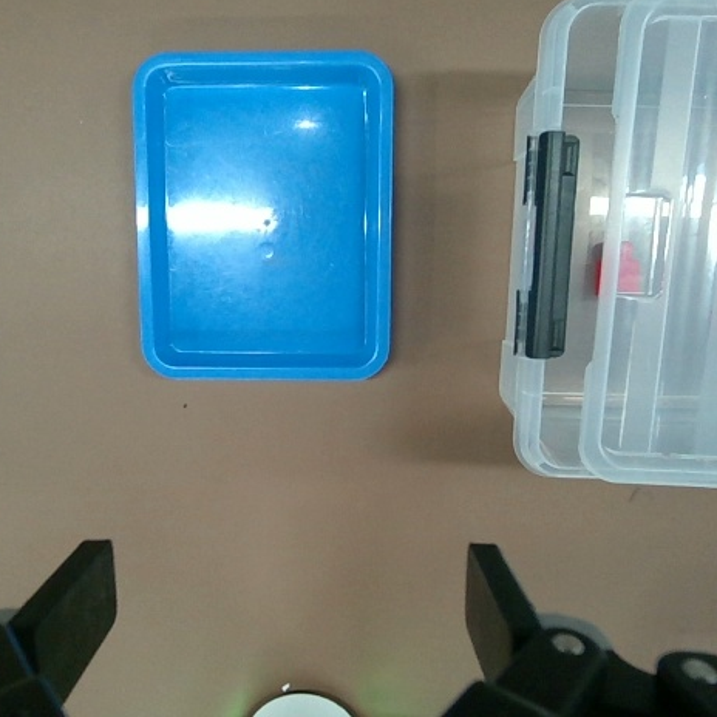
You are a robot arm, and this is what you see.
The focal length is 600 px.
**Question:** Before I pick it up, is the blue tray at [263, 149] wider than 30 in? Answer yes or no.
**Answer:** No.

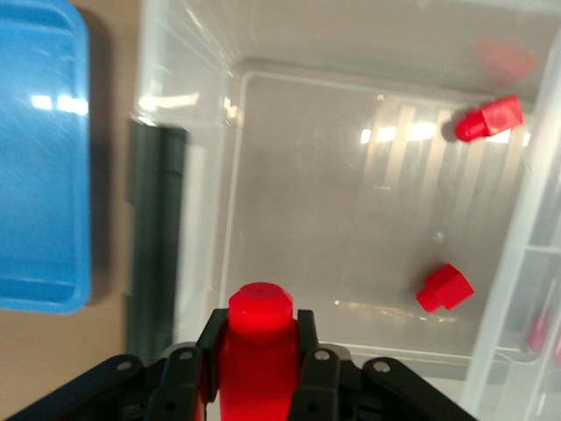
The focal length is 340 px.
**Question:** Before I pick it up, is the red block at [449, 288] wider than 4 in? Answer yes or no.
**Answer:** No.

